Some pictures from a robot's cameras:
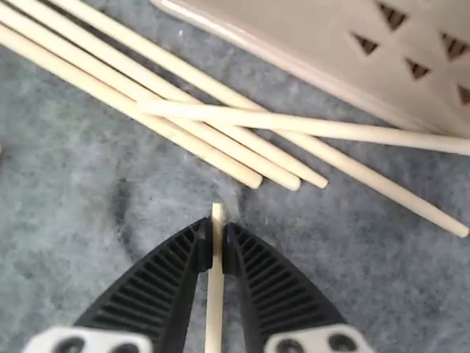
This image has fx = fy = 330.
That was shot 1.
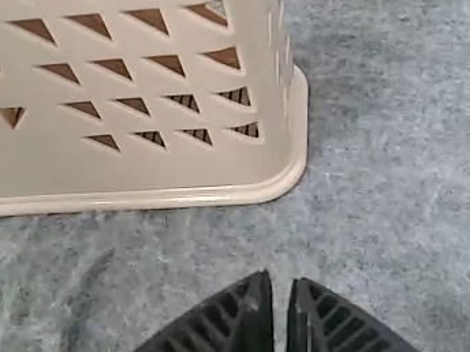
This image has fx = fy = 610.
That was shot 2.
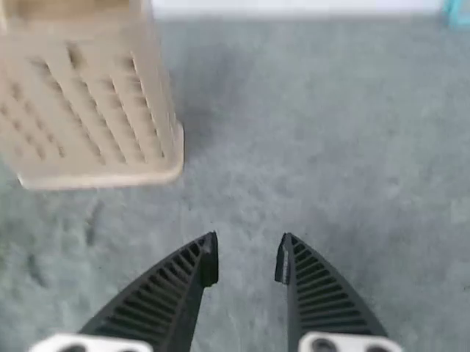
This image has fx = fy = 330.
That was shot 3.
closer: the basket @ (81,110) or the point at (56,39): the point at (56,39)
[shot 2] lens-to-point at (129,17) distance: 16.1 cm
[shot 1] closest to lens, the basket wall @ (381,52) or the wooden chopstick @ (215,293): the basket wall
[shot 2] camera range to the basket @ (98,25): 16.5 cm
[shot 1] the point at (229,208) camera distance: 12.4 cm
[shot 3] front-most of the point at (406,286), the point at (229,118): the point at (406,286)
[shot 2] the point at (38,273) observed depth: 22.3 cm
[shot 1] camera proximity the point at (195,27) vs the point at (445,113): the point at (445,113)
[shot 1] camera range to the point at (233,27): 11.9 cm
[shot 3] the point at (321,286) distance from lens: 9.6 cm
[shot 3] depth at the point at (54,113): 22.1 cm
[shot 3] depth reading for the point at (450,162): 30.2 cm
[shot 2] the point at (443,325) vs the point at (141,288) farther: the point at (141,288)
